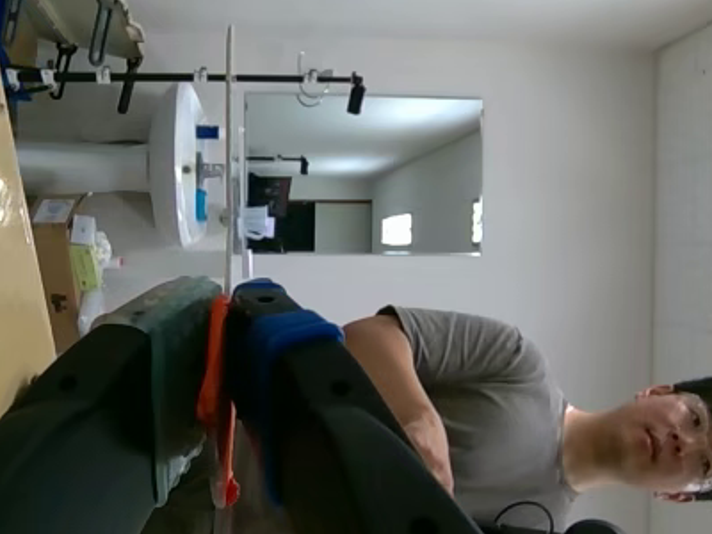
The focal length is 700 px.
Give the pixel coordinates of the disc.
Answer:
(228,150)

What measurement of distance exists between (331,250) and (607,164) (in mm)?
1052

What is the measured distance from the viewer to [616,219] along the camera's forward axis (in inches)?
103.22

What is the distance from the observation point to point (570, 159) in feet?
8.516

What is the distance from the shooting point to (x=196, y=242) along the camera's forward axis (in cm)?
238.5

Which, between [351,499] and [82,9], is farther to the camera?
[82,9]

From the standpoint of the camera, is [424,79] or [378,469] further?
[424,79]

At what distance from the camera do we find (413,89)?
2530 mm

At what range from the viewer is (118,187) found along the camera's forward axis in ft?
7.476

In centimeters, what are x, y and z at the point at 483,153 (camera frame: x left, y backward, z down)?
(-45.1, -256.5, -40.5)

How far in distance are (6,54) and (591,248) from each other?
2039 millimetres

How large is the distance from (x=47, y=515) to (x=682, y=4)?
2506mm

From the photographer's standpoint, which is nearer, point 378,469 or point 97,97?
point 378,469

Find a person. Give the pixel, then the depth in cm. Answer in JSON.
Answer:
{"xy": [493, 392], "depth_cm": 105.1}

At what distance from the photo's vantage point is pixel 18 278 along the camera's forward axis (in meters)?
0.209

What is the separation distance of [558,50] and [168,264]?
158.0 centimetres

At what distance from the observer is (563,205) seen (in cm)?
260.2

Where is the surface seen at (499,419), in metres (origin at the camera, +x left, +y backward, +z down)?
(-0.209, -1.045, 0.225)

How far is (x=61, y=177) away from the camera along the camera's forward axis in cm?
220.7
